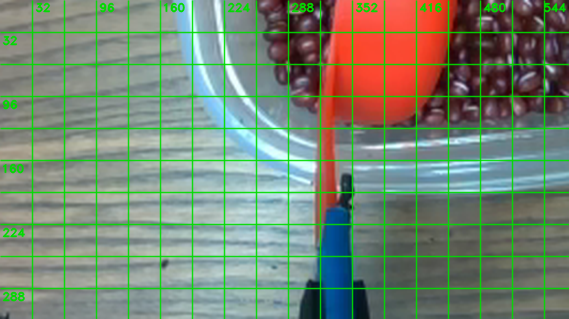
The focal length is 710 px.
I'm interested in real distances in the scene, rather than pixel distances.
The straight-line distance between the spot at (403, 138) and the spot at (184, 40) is 6.6 centimeters.
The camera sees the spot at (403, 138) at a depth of 19.7 centimeters.
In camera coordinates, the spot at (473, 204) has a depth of 23.2 centimeters.
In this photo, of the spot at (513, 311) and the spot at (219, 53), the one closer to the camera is the spot at (219, 53).
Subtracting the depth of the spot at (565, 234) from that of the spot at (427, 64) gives -6.4 centimeters.
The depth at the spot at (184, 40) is 17.3 centimeters.
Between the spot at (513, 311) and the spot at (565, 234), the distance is 3.1 centimeters.
